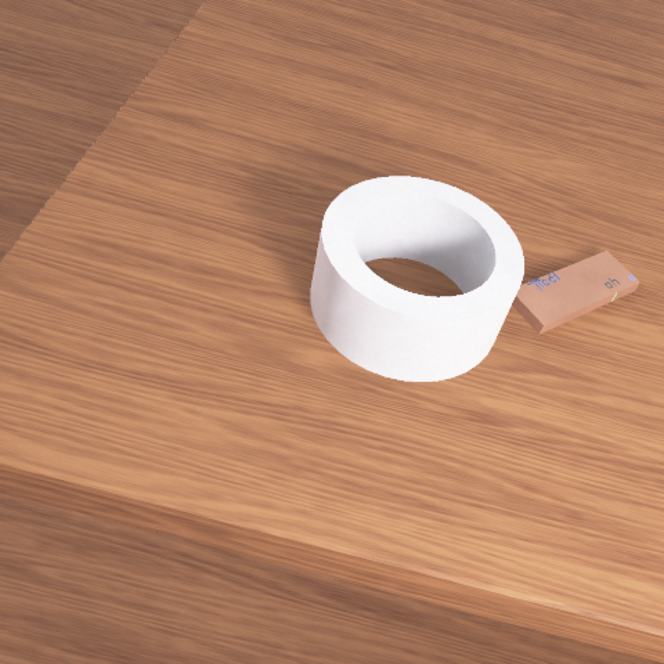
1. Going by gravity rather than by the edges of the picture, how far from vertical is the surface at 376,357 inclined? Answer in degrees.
0
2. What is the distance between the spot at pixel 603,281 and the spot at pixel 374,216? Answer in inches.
5.9
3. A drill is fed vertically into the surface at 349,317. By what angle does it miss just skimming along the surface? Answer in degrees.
0
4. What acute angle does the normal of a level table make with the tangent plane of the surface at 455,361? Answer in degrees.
0
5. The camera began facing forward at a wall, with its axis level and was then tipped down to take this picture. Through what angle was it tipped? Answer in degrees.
49
